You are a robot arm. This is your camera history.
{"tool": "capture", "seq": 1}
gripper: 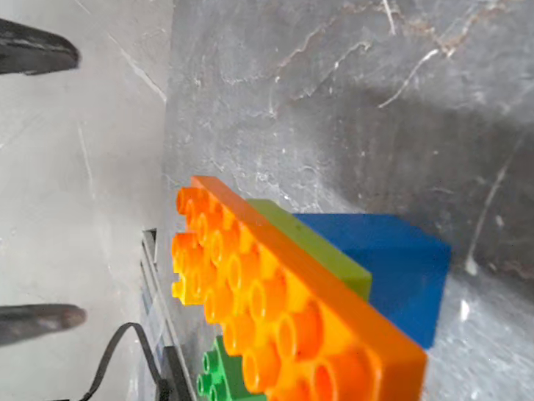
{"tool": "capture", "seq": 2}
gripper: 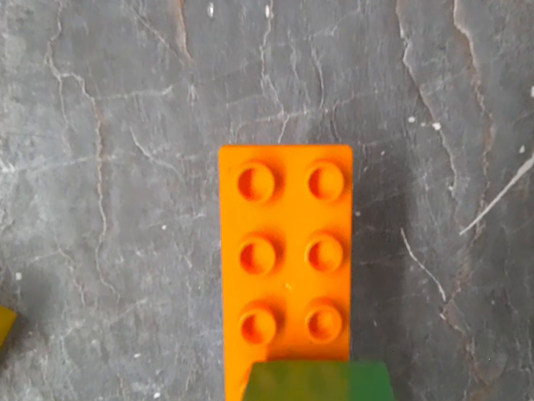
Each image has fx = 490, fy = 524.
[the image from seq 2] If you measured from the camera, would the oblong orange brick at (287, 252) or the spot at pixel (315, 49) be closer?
The oblong orange brick at (287, 252)
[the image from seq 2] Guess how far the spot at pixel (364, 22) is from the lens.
Approx. 0.169 meters
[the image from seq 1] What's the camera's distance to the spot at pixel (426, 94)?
Approx. 0.153 meters
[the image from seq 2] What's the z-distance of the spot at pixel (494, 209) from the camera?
Approx. 0.179 meters
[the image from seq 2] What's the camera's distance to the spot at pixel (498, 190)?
Approx. 0.178 meters
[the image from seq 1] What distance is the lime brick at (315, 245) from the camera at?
Approx. 0.128 meters
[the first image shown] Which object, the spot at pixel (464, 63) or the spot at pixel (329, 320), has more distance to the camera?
The spot at pixel (464, 63)
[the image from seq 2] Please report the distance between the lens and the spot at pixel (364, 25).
Approx. 0.169 meters
